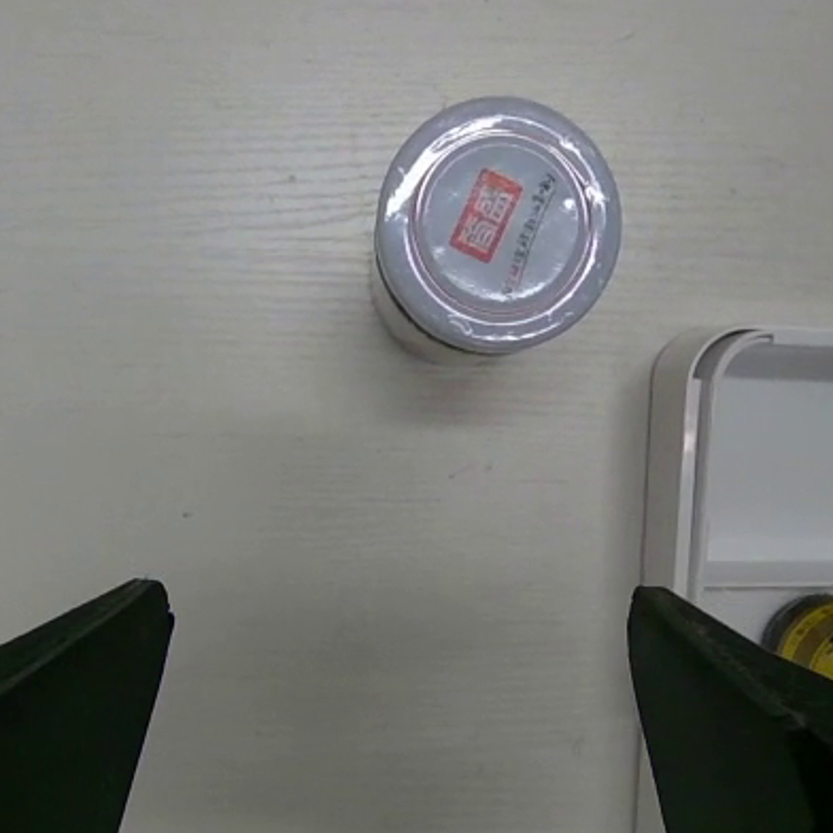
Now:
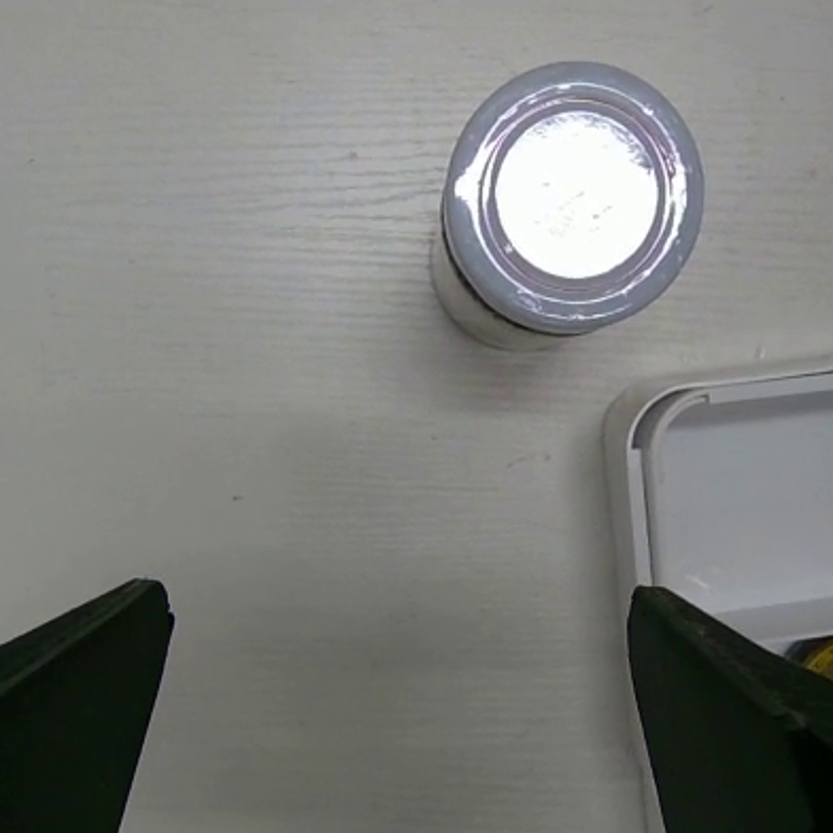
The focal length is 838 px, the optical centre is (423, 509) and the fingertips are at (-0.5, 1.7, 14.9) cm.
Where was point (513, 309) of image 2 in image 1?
[444, 331]
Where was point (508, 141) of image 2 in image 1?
[435, 173]
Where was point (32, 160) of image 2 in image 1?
out of view
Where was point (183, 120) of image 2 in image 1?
[124, 146]
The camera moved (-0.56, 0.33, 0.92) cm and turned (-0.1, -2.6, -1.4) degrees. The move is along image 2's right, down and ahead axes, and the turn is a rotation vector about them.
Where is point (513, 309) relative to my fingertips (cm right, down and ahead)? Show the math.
Same point in image 1: (444, 331)
Lens distortion: small
With the camera's turn undone = (444, 331) rotated by (0.1, 2.6, 1.4) degrees = (487, 330)
Disparity in x = 487 - 513 = -26 px
Pixels from centre = 487 - 423 = 64 px
Depth = (focal length · move right - pixels from centre · move ahead) / disparity = (838 · (-0.56) - 64 · 0.92) / (-26) = (-469.28 - 58.88) / (-26) = -528.16 / (-26) = 20.3 cm
Right of the camera = (x - centre x) · depth / focal length = (513 - 423) · 20.3 / 838 = 2.2 cm
Down from the camera = (y - centre y) · depth / focal length = (309 - 509) · 20.3 / 838 = -4.8 cm
Offset = (right, down, depth) - fingertips = (2.2, -4.8, 20.3) - (-0.5, 1.7, 14.9) = (2.7, -6.5, 5.4) cm
Between the fingers? no
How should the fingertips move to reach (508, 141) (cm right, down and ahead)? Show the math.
Same point in image 1: (435, 173)
Lens distortion: small
With the camera's turn undone = (435, 173) rotated by (0.1, 2.6, 1.4) degrees = (481, 172)
Disparity in y = 172 - 141 = 31 px
Pixels from centre = 172 - 509 = -337 px
Depth = (focal length · move down - pixels from centre · move ahead) / disparity = (838 · 0.33 - (-337) · 0.92) / 31 = (276.54 - (-310.04)) / 31 = 586.58 / 31 = 18.9 cm
Right of the camera = (x - centre x) · depth / focal length = (508 - 423) · 18.9 / 838 = 1.9 cm
Down from the camera = (y - centre y) · depth / focal length = (141 - 509) · 18.9 / 838 = -8.3 cm
Offset = (right, down, depth) - fingertips = (1.9, -8.3, 18.9) - (-0.5, 1.7, 14.9) = (2.4, -10.0, 4.0) cm
Between the fingers? no
